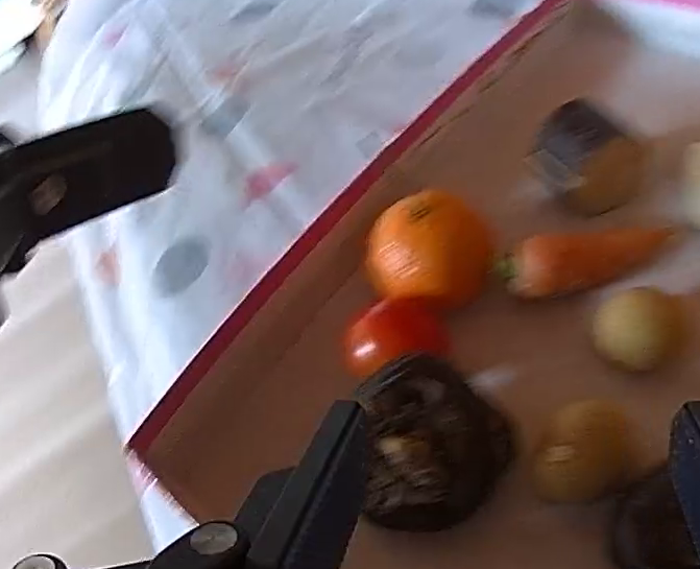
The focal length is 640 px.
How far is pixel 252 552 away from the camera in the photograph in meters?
0.079

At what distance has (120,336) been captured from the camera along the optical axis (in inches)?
11.65

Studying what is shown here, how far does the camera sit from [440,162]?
253 mm

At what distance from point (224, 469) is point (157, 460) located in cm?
2.4

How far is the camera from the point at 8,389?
3.389 ft

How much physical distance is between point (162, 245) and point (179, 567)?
22.9 centimetres

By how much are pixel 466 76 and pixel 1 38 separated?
219.4 centimetres

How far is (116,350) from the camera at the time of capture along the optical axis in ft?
0.970

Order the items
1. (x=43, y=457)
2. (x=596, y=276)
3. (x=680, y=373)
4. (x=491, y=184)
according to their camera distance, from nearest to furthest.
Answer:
(x=680, y=373) < (x=596, y=276) < (x=491, y=184) < (x=43, y=457)

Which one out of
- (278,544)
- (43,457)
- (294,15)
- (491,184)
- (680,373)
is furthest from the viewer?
(43,457)

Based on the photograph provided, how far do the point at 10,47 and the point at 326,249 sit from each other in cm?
222.1

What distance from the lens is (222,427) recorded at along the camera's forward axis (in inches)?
8.22

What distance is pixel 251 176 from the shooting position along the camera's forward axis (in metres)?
0.296

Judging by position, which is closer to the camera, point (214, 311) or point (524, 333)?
point (524, 333)

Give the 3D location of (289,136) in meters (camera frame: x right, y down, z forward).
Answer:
(-0.031, -0.071, 0.309)

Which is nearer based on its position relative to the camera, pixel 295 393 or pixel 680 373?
pixel 680 373

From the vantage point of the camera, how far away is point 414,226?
0.644ft

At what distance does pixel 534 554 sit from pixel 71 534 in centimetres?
85.6

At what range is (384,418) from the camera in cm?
16.2

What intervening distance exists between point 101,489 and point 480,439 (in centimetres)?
84.1

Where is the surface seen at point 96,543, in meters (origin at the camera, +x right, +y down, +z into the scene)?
(-0.372, 0.354, 0.799)

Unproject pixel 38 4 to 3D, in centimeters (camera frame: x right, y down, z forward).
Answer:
(-111.2, -88.1, 184.2)

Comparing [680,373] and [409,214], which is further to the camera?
[409,214]
